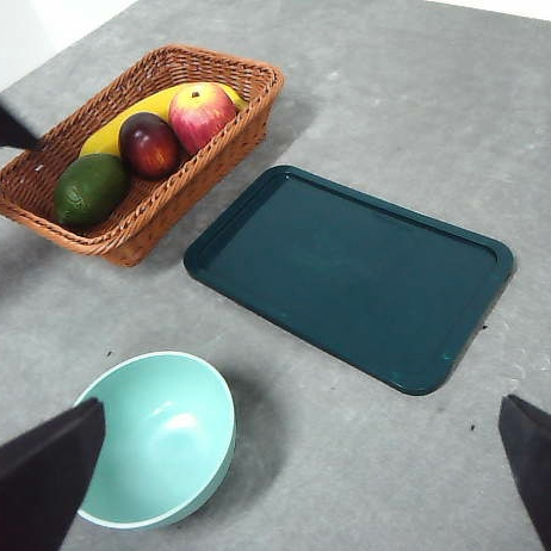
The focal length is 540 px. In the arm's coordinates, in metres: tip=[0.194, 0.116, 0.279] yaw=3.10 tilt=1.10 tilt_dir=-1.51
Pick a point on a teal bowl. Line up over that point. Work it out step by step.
Teal bowl: at (166, 453)
Going straight down, the gripper lands: below the picture
Offset right in the picture ≈ -0.148 m
Offset up in the picture ≈ 0.108 m
Picture right, in the arm's axes = (cos(yaw), sin(yaw)) = (cos(3.10), sin(3.10)) = (-0.999, 0.042)
Picture up, in the arm's axes = (-sin(yaw), cos(yaw)) = (-0.042, -0.999)
Move = offset right × picture right + offset up × picture up = -0.148 × (-0.999, 0.042) + 0.108 × (-0.042, -0.999) = (0.143, -0.114) m
New position = tip + move = (0.194, 0.116) + (0.143, -0.114) = (0.337, 0.002) m
Length of the move = √(0.143² + (-0.114)²) = 0.183 m
Lined up before moving (within 0.02 m)? 0.183 ≥ 0.02, so no
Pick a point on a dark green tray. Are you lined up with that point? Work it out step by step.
Dark green tray: at (389, 286)
Going straight down, the gripper lands: below the picture
Offset right in the picture ≈ 0.028 m
Offset up in the picture ≈ 0.242 m
Picture right, in the arm's axes = (cos(yaw), sin(yaw)) = (cos(3.10), sin(3.10)) = (-0.999, 0.042)
Picture up, in the arm's axes = (-sin(yaw), cos(yaw)) = (-0.042, -0.999)
Move = offset right × picture right + offset up × picture up = 0.028 × (-0.999, 0.042) + 0.242 × (-0.042, -0.999) = (-0.038, -0.241) m
New position = tip + move = (0.194, 0.116) + (-0.038, -0.241) = (0.156, -0.125) m
Length of the move = √((-0.038)² + (-0.241)²) = 0.244 m
Lined up (within 0.02 m)? 0.244 ≥ 0.02, so no
